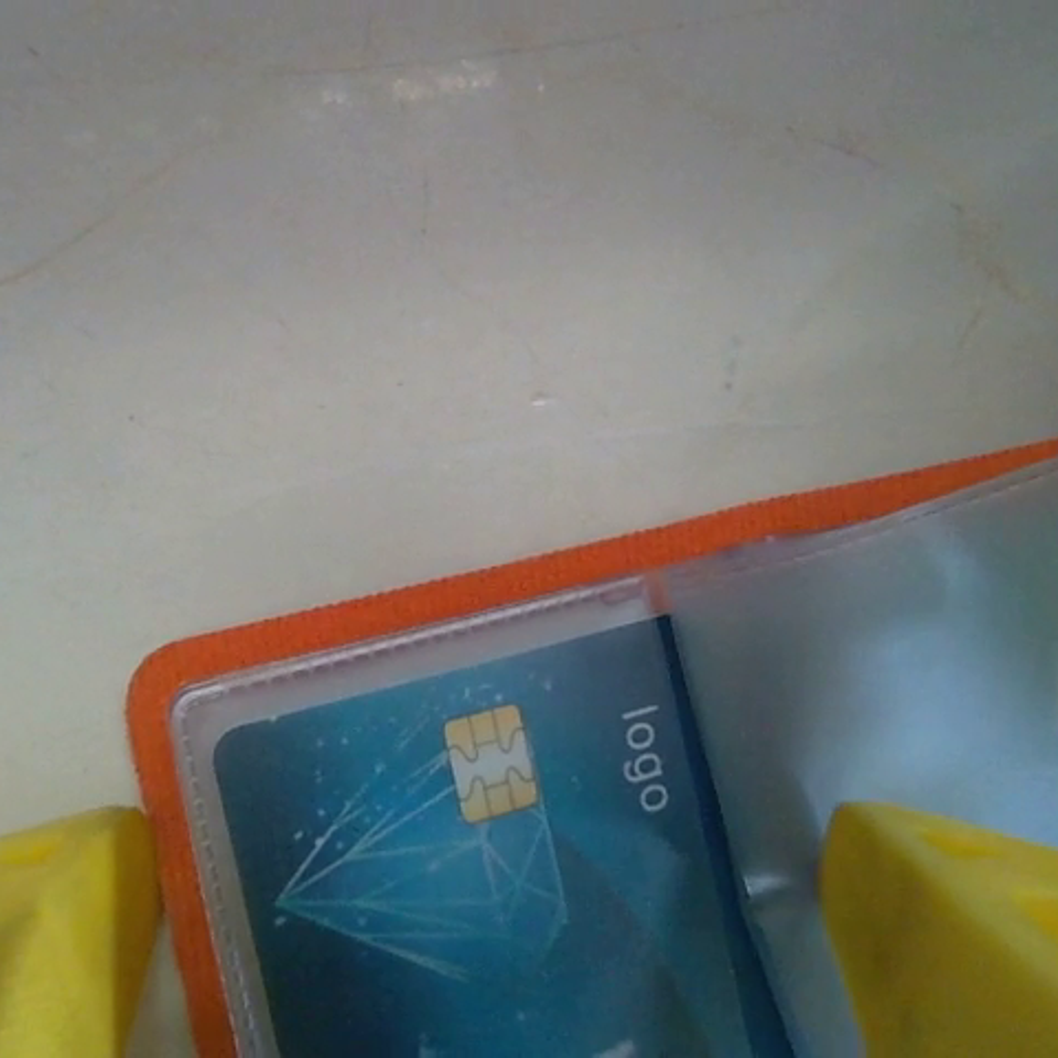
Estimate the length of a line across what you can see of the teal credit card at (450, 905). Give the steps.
Physical size ≈ 5.1 cm
Opposite edges: (256, 955), (721, 836)
Size in pixels = √((721 − 256)² + (955 − 836)²) = 480 px
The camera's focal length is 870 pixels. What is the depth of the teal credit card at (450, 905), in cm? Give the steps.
Distance from the camera = focal length × physical size ÷ size in pixels = 870 × 5.1 ÷ 480 = 9.2 cm
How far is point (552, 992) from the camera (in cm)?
9.1
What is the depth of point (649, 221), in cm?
10.6
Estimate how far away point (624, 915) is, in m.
0.09
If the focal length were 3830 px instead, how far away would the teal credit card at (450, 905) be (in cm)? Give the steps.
Distance from the camera = focal length × physical size ÷ size in pixels = 3830 × 5.1 ÷ 480 = 40.7 cm
